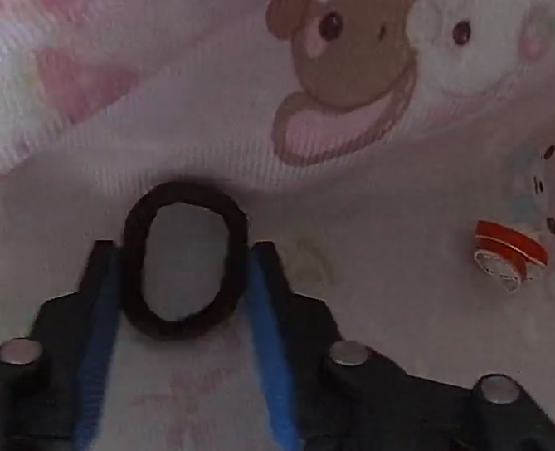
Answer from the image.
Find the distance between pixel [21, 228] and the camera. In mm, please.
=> roughly 117 mm
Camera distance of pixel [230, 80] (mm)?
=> roughly 105 mm
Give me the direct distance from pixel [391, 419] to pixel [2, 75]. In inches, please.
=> roughly 3.4 in
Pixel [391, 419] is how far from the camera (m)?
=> roughly 0.072 m
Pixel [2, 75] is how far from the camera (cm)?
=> roughly 7.8 cm
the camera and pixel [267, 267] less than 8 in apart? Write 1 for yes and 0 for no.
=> 1
